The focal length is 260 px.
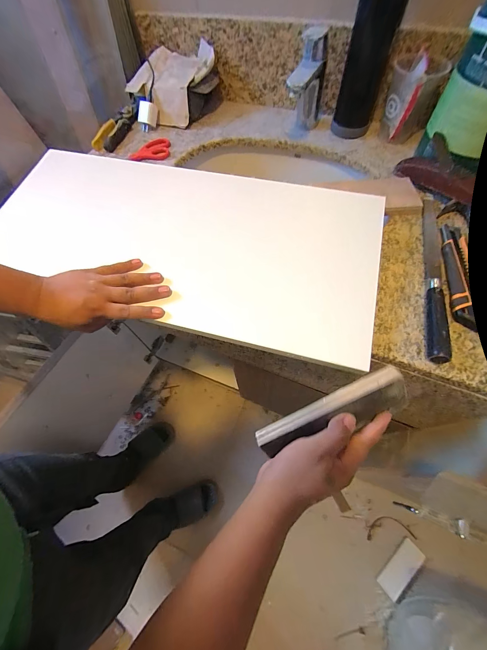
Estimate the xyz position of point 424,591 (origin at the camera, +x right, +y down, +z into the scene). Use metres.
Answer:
(0.620, 0.910, 0.875)

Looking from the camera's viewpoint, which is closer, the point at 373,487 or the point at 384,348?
the point at 384,348

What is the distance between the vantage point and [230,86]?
25.97 inches

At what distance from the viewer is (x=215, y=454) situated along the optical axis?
42.37 inches

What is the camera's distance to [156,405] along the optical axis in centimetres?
120.5

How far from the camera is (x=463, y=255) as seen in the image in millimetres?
402

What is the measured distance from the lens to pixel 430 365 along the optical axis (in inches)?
13.15

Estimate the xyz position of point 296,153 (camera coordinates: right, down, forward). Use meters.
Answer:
(0.126, -0.407, 0.607)

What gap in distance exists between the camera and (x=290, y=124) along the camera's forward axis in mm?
615

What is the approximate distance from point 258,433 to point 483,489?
0.333 m

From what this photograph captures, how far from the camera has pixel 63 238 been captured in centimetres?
65.7

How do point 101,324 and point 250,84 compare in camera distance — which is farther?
point 250,84

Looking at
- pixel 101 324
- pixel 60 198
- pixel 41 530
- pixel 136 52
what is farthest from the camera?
pixel 136 52

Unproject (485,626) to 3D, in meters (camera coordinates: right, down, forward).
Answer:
(0.546, 0.679, 0.578)

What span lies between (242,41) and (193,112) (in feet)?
0.598

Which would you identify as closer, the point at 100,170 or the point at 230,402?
the point at 100,170

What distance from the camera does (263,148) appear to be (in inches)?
24.44

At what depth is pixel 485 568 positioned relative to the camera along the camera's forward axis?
0.974 m

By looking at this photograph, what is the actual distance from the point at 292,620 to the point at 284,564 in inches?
5.50

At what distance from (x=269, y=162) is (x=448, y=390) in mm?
619

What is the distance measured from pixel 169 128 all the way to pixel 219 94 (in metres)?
0.165

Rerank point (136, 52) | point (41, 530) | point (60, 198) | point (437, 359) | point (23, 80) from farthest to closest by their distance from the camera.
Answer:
point (23, 80) → point (136, 52) → point (60, 198) → point (41, 530) → point (437, 359)

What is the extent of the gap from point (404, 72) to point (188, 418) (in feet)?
4.192
